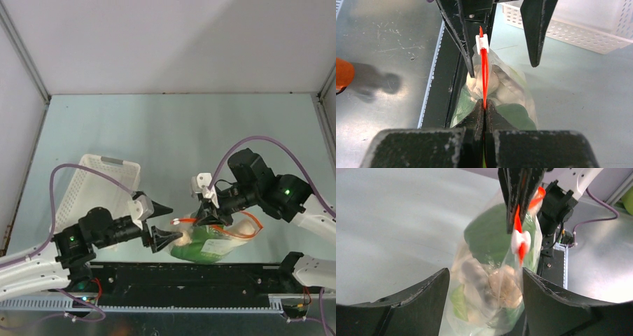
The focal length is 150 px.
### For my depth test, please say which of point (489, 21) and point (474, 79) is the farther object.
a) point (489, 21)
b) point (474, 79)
a

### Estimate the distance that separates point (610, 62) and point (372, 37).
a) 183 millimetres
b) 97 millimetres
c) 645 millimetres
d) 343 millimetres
c

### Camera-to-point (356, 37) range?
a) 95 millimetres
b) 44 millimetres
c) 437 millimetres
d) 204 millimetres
c

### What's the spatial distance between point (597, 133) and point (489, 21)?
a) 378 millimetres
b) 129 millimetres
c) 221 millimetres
a

